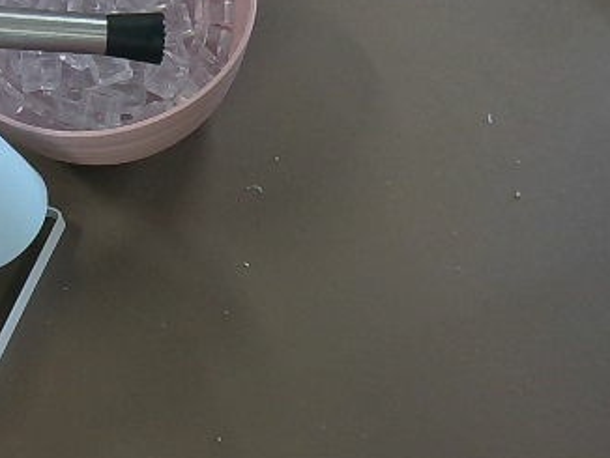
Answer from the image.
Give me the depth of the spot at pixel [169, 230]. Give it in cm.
The range from the camera to the spot at pixel [169, 230] is 55 centimetres.

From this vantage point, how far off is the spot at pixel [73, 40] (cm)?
Along the camera's viewing axis, the spot at pixel [73, 40] is 49 centimetres out.

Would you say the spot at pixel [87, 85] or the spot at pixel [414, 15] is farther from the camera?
Depth comparison of the spot at pixel [87, 85] and the spot at pixel [414, 15]: the farther is the spot at pixel [414, 15].

